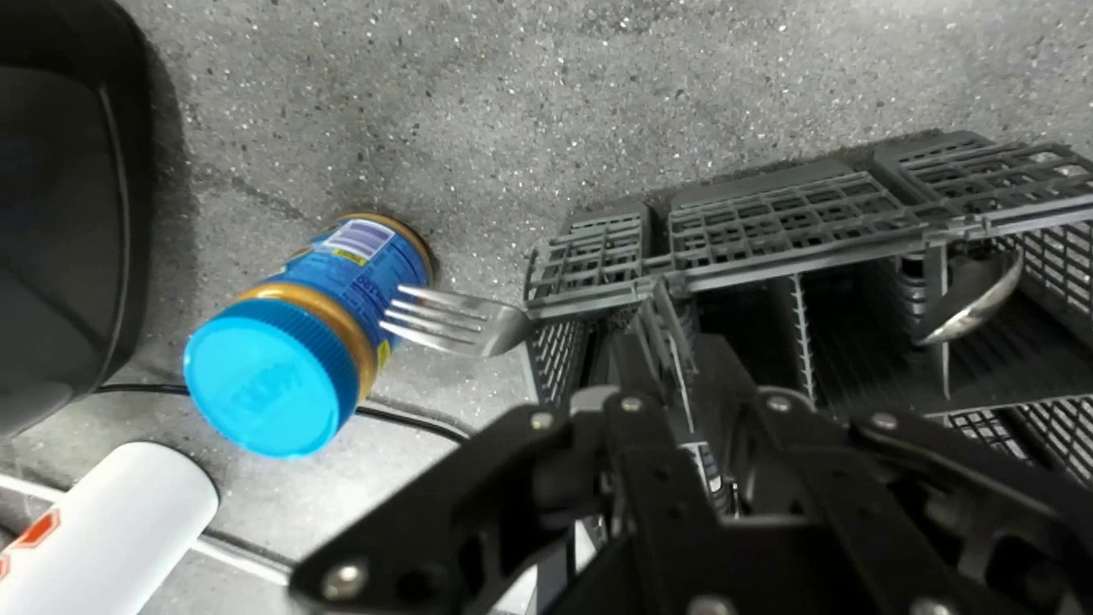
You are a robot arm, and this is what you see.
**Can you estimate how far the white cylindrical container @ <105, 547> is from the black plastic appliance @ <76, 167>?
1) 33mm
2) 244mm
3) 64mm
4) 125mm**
2

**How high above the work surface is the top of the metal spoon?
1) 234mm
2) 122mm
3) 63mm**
2

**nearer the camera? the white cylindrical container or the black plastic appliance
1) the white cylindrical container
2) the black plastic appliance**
2

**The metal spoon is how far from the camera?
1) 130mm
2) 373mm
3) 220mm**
3

